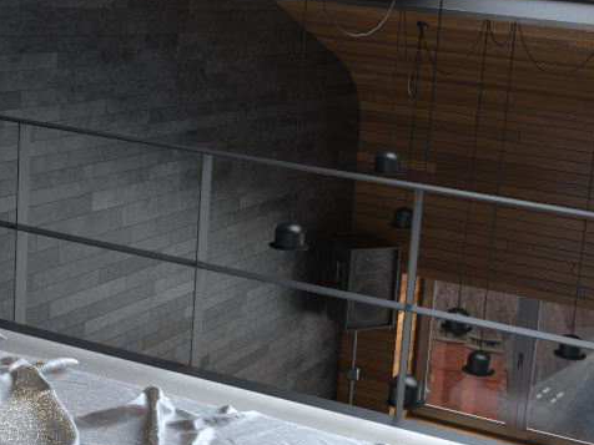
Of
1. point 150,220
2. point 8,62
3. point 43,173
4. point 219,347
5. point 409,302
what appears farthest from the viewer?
point 219,347

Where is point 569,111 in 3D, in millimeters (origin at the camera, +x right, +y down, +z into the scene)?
(2057, -838, 8188)

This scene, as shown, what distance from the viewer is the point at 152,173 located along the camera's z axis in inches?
263

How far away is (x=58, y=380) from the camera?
280 cm

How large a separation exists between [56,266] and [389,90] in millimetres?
3698

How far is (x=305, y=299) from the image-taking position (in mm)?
8854

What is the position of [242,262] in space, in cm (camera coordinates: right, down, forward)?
(-37, 28, 784)

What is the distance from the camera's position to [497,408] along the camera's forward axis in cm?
958

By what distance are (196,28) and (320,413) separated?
3251 millimetres

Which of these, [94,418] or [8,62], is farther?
[8,62]

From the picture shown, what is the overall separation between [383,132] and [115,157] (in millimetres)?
3306

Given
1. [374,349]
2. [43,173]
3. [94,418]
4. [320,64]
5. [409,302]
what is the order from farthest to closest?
[374,349]
[320,64]
[43,173]
[409,302]
[94,418]

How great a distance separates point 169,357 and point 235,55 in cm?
199

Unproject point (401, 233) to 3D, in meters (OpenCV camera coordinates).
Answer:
(0.87, 0.09, 9.21)

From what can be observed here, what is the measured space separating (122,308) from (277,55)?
2193 millimetres

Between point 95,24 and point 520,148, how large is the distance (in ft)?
12.8

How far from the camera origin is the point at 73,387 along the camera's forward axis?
2.77 meters

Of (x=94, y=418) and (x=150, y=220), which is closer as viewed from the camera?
(x=94, y=418)

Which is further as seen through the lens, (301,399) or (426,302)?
(426,302)

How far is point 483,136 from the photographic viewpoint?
28.6ft

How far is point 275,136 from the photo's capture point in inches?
313

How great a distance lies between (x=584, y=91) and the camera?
784 cm

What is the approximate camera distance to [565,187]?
8.47 m
